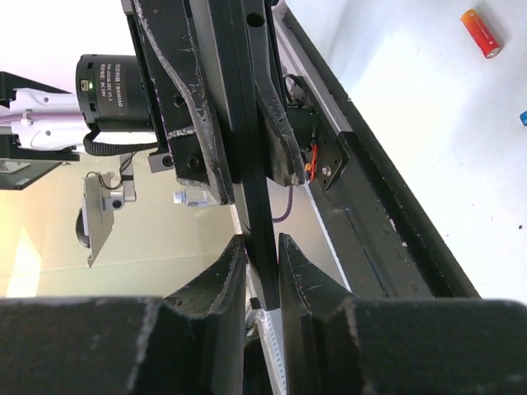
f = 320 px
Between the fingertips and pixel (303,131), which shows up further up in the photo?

pixel (303,131)

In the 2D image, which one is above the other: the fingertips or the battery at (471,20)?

the battery at (471,20)

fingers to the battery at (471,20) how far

23.9 centimetres

